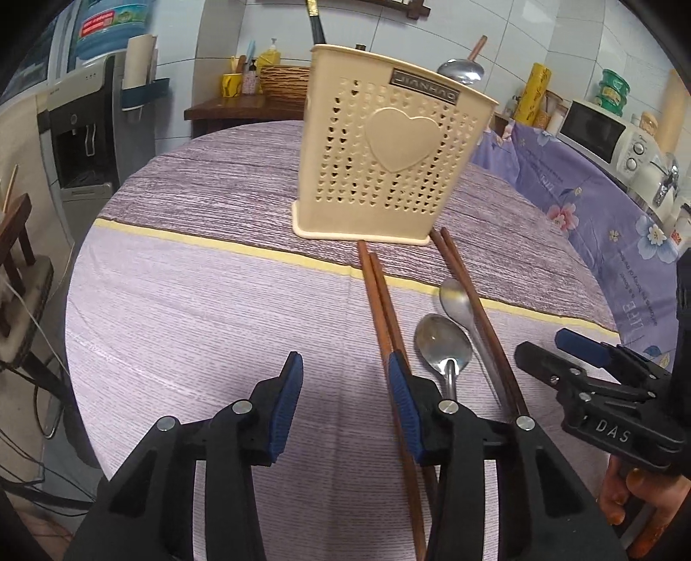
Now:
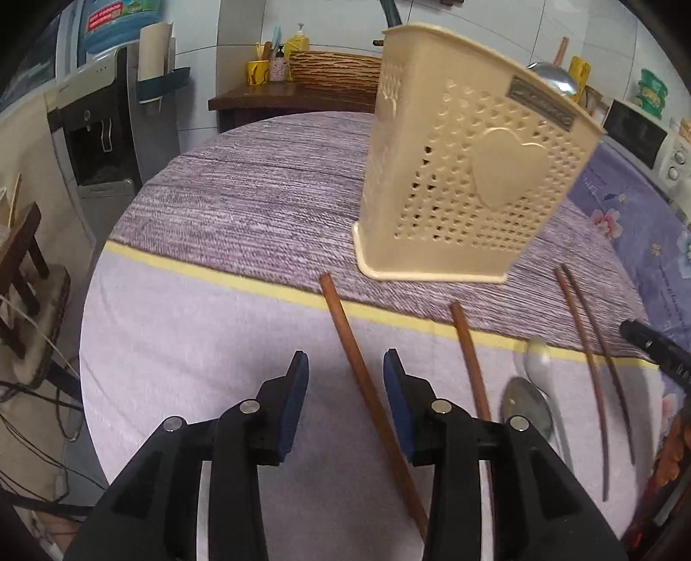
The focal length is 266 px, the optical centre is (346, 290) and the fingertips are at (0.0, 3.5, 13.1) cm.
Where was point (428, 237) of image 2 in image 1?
[344, 200]
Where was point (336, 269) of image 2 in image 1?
[275, 231]
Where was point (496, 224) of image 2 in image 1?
[403, 188]
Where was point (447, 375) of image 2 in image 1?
[362, 307]
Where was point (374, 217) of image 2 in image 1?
[302, 188]
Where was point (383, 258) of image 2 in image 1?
[310, 220]
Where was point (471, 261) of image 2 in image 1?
[390, 224]
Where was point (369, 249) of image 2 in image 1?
[300, 215]
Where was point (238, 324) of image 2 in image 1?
[197, 268]
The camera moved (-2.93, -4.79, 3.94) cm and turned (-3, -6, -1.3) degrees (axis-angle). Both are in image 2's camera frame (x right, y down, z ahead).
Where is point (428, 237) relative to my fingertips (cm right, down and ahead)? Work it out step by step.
Match in image 1: (344, 200)
Lens distortion: small
Corrected for the turn = (344, 200) rotated by (3, 6, 1.3) degrees = (374, 184)
Parallax in x = 374 - 428 = -54 px
Pixels from centre = 374 - 346 = 28 px
Depth = (focal length × move right - pixels from centre × move ahead) / parallax = (266 × (-2.93) - 28 × 3.94) / (-54) = (-779.38 - 110.32) / (-54) = -889.7 / (-54) = 16.5 cm
Right of the camera ≈ 5.3 cm
Down from the camera ≈ -3.4 cm
From the fingertips = (right, down, depth) - fingertips = (5.3, -3.4, 16.5) - (0.0, 3.5, 13.1) = (5.3, -6.9, 3.4) cm
Between the fingers? no
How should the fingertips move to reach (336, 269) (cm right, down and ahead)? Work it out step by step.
Match in image 1: (275, 231)
Lens distortion: small
Corrected for the turn = (275, 231) rotated by (3, 6, 1.3) degrees = (305, 216)
Parallax in y = 216 - 269 = -53 px
Pixels from centre = 216 - 290 = -74 px
Depth = (focal length × move down - pixels from centre × move ahead) / parallax = (266 × (-4.79) - (-74) × 3.94) / (-53) = (-1274.14 - (-291.56)) / (-53) = -982.58 / (-53) = 18.5 cm
Right of the camera = (x - centre x) × depth / focal length = (336 - 346) × 18.5 / 266 = -0.7 cm
Down from the camera = (y - centre y) × depth / focal length = (269 - 290) × 18.5 / 266 = -1.5 cm
From the fingertips = (right, down, depth) - fingertips = (-0.7, -1.5, 18.5) - (0.0, 3.5, 13.1) = (-0.7, -5.0, 5.4) cm
Between the fingers? no
